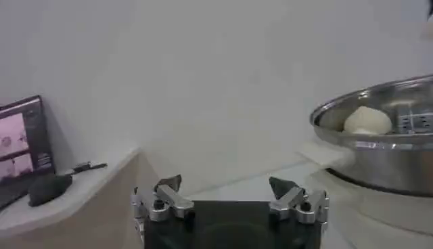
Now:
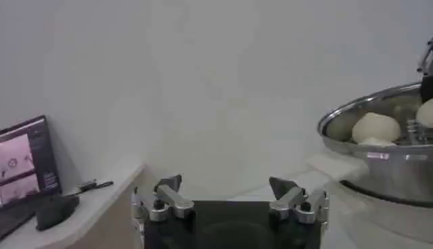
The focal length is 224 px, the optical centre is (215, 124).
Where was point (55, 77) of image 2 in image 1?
[51, 57]
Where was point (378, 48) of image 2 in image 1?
[377, 44]
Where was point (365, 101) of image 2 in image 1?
[359, 95]
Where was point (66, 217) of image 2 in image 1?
[58, 195]
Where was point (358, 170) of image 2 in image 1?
[345, 159]
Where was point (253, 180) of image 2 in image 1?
[246, 169]
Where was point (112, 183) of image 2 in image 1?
[106, 165]
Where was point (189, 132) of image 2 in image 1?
[184, 119]
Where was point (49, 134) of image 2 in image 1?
[44, 114]
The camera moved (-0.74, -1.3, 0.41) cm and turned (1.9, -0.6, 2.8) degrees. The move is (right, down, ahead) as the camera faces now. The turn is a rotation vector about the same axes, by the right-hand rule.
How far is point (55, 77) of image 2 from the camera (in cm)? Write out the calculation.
In image 1: (51, 57)
Lens distortion: small
With the camera's turn undone = (51, 57) rotated by (-1.9, 0.6, -2.8) degrees = (53, 73)
Parallax in y = 73 - 77 = -4 px, too small to triangulate
Depth by eye ≈ 68.3 cm
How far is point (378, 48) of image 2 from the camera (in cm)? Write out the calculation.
In image 1: (377, 44)
Lens distortion: small
With the camera's turn undone = (377, 44) rotated by (-1.9, 0.6, -2.8) degrees = (375, 44)
Parallax in y = 44 - 48 = -4 px, too small to triangulate
Depth by eye ≈ 60.4 cm
